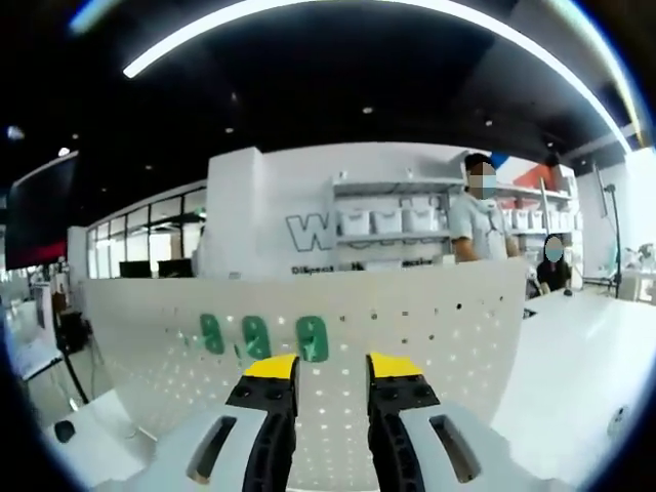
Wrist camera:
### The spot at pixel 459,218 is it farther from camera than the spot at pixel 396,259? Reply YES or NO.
NO

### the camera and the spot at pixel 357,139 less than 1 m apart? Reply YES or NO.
NO

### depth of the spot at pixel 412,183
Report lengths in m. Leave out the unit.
2.16

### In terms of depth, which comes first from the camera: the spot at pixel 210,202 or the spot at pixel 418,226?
spot at pixel 418,226

